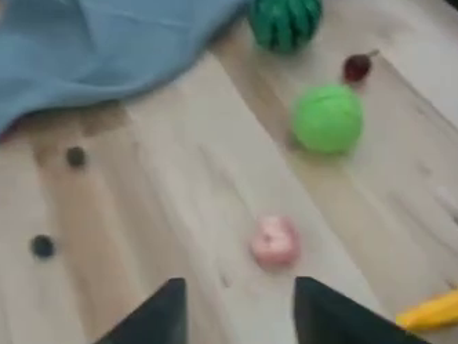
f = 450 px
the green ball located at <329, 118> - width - 4.9 cm.
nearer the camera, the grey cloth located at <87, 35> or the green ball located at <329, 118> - The green ball.
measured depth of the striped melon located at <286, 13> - 35.0 cm.
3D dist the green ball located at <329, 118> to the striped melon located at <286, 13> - 10.2 cm.
